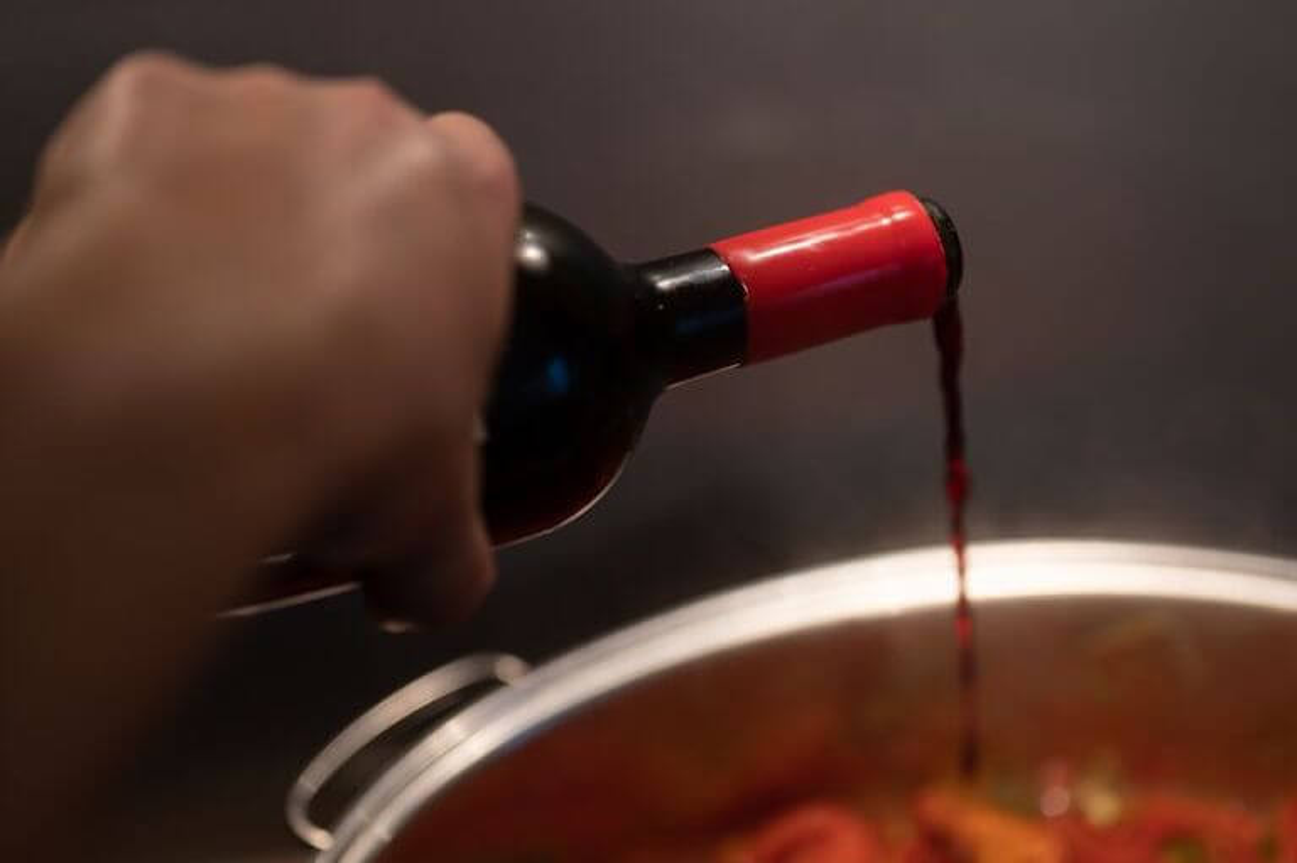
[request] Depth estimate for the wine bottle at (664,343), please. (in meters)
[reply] approximately 0.50 meters
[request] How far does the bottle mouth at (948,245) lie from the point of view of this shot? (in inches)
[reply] approximately 20 inches
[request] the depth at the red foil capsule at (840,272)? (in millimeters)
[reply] approximately 491 millimeters
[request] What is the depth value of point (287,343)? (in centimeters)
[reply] approximately 38 centimeters
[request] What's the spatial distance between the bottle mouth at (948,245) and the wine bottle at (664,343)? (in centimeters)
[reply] approximately 8 centimeters
